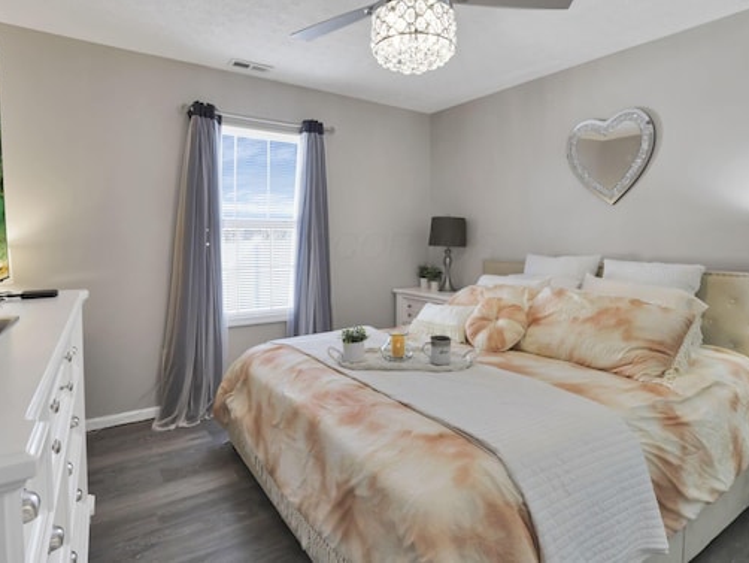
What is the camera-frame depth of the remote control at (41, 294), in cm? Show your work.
Edges: (18, 295), (58, 293)
Real size parallel to the image plane: about 17.9 cm
Apparent size = sqrt((58 - 18)^2 + (295 - 293)^2) = 40 px
Focal length: about 460 px
Distance from the camera = focal length * real size / apparent size = 460 * 17.9 / 40 = 205.8 cm
